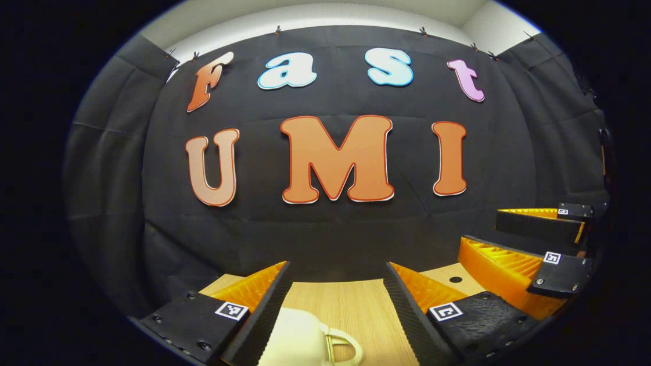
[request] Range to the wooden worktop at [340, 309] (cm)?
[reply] I'd estimate 49.2cm.
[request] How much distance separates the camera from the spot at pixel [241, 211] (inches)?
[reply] About 25.6in from the camera.
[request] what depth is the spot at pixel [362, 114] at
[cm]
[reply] The camera is 60.1cm from the spot at pixel [362, 114].
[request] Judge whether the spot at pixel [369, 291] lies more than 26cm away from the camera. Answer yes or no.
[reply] Yes.
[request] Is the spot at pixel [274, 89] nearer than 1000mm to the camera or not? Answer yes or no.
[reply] Yes.
